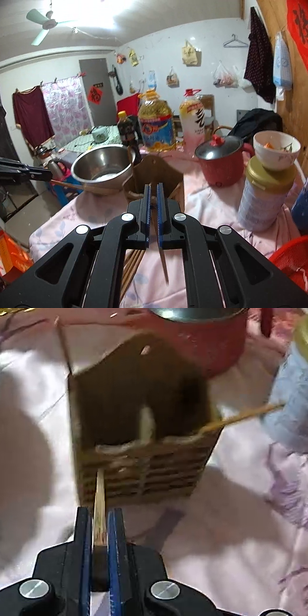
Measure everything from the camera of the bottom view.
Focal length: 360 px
how far apart the wooden slatted utensil holder at (145, 432) and the red pot at (196, 326)
Answer:
20.9 centimeters
So how much further back is the wooden slatted utensil holder at (145, 432) than the point at (31, 599), then?
Answer:
26.6 centimeters
how far away is the point at (27, 476) from the camera in this shot
Answer:
43.2 centimeters
From the camera, how far is the point at (196, 345)?
Answer:
50.1 centimeters
Tell me the distance between the point at (6, 445) and the point at (196, 345).
Answer:
29.9 centimeters
Tell me if the red pot at (196, 326) is beyond 20 centimeters from the camera. Yes or no?
Answer:
Yes
